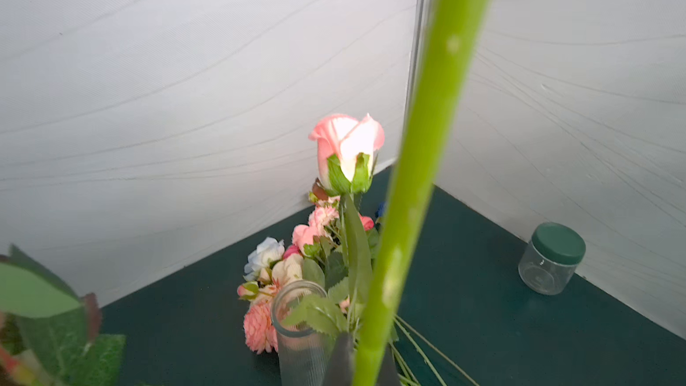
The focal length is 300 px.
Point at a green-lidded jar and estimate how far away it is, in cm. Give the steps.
Location: (555, 250)
Opposite edges: (535, 290), (567, 226)
Span in pixels = sqrt((567 - 535)^2 + (290 - 226)^2) = 72 px
True span: about 12.9 cm
Distance = focal length * true span / span in pixels = 300 * 12.9 / 72 = 53.8 cm
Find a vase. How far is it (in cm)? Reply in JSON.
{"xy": [305, 347], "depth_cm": 33.2}
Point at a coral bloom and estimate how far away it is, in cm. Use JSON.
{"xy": [261, 334], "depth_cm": 45.7}
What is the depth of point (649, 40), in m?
0.456
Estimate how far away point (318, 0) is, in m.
0.565
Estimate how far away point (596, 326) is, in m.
0.527
